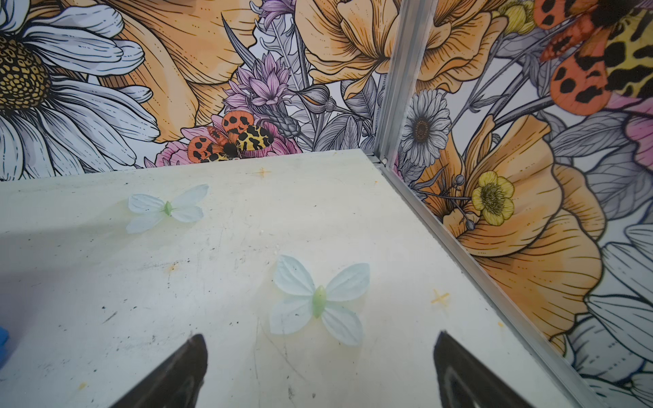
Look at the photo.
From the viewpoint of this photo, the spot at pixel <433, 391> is 6.9 inches away.
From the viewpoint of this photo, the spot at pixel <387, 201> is 13.3 inches away.
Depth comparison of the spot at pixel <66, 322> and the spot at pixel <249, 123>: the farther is the spot at pixel <249, 123>.
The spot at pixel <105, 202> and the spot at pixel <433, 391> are 16.9 inches apart.
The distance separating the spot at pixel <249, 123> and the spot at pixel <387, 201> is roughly 10.7 inches.
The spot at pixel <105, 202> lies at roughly 12.3 inches from the camera.
